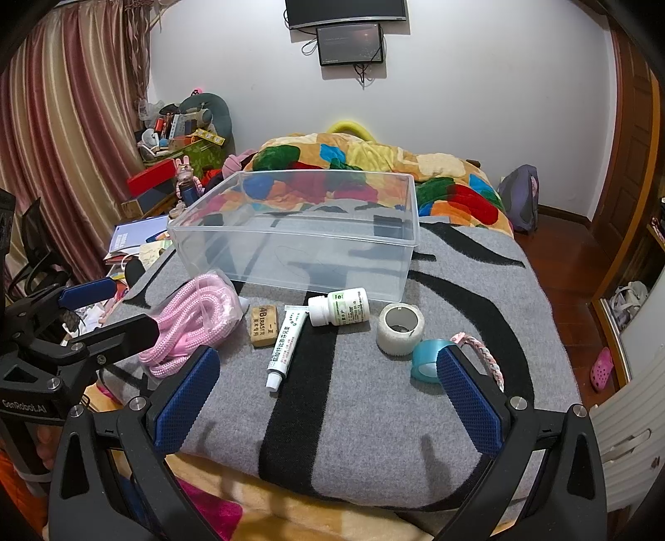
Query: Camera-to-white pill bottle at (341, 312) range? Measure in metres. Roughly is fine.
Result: 0.21 metres
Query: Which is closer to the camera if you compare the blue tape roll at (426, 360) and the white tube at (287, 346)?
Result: The blue tape roll
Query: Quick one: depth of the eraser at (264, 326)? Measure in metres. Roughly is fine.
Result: 0.21 metres
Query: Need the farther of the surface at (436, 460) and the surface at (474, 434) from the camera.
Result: The surface at (436, 460)
